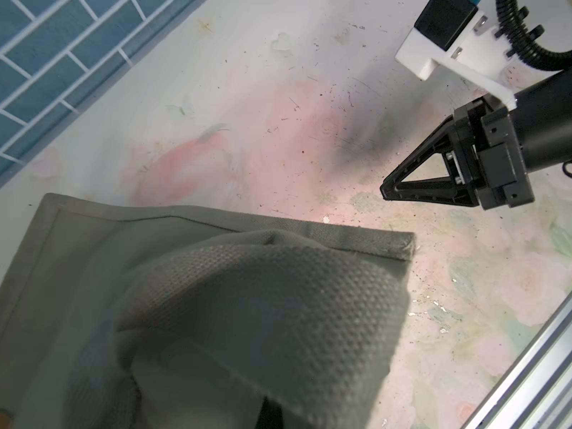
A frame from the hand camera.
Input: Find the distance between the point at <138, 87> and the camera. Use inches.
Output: 16.2 in
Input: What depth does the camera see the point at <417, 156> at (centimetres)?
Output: 21.7 cm
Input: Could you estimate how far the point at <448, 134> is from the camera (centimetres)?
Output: 19.8 cm
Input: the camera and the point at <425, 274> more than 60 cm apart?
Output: No
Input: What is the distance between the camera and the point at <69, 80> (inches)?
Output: 15.5 in
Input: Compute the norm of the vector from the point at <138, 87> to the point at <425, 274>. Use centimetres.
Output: 52.6 cm
